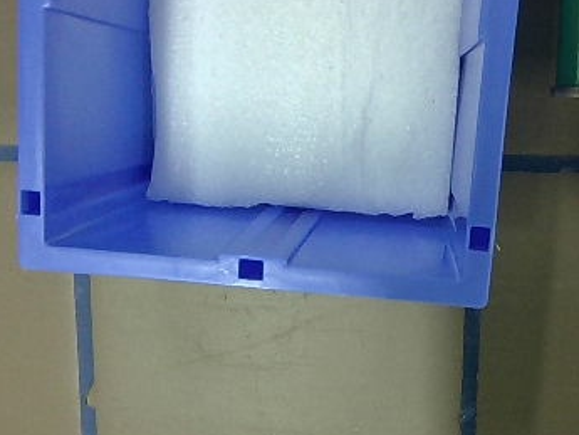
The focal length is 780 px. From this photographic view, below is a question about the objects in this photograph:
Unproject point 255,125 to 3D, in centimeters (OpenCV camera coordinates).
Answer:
(-1.8, -5.0, 42.9)

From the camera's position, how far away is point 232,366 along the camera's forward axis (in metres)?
0.491

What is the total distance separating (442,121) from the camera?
41.4cm

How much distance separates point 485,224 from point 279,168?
147 mm

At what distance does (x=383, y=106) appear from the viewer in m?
0.418

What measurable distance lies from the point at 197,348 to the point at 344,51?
0.675ft

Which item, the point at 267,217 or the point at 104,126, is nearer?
the point at 104,126

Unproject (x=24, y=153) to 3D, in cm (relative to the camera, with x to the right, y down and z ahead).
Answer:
(-10.9, -2.6, 33.8)

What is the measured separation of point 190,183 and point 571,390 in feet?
0.853

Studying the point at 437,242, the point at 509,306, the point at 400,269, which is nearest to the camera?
the point at 400,269

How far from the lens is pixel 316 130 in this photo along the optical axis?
42.5cm

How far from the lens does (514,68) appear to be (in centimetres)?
43.7

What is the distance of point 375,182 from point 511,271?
105 mm

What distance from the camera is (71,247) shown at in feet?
1.121

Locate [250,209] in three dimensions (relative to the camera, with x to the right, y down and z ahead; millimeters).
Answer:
(-21, -5, 440)

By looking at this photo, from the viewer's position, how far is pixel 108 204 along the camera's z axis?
0.400 meters

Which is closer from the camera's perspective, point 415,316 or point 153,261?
point 153,261

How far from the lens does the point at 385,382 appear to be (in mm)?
478

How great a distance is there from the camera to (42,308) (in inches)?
19.81

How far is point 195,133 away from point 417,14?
13.5 cm

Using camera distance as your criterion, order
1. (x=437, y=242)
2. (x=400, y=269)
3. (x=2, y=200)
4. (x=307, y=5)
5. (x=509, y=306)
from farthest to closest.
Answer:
(x=2, y=200)
(x=509, y=306)
(x=307, y=5)
(x=437, y=242)
(x=400, y=269)

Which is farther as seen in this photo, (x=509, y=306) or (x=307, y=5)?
(x=509, y=306)

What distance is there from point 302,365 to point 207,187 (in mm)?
130
